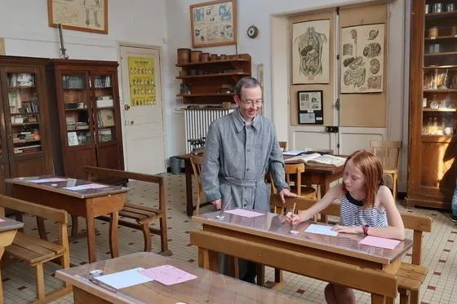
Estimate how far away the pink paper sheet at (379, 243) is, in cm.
177.4
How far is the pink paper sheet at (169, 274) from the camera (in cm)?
160.6
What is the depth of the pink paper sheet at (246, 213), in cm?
228.1
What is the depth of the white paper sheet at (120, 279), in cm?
156.1
